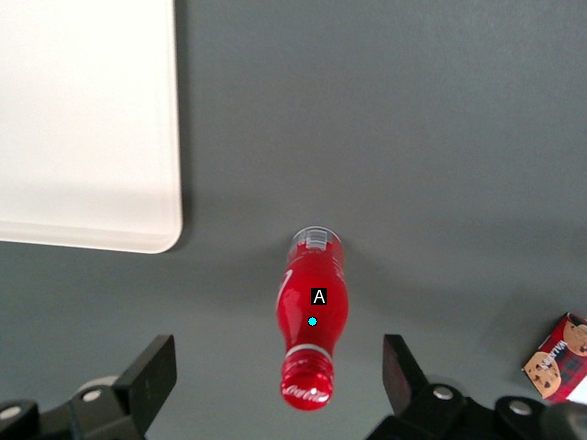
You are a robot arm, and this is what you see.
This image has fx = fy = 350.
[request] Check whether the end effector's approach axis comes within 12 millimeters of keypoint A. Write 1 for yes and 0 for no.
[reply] 0
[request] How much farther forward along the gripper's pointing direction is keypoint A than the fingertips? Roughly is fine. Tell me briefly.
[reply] 66 millimeters or so.
